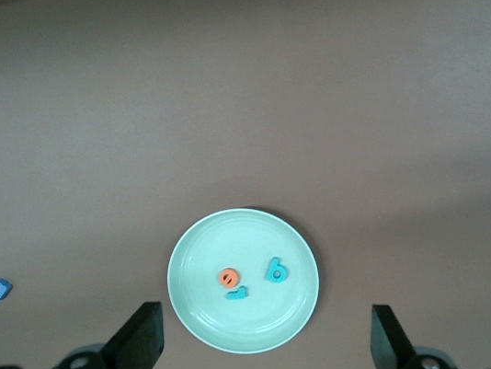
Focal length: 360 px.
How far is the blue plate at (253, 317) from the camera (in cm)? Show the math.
Real size ≈ 19.9 cm
Edges: (167, 281), (318, 281)
Apparent size = 318 - 167 = 151 px
Distance = focal length × real size / apparent size = 360 × 19.9 / 151 = 47.4 cm
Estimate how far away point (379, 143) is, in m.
0.46
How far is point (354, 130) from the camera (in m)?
0.46
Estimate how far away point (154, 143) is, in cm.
47.1
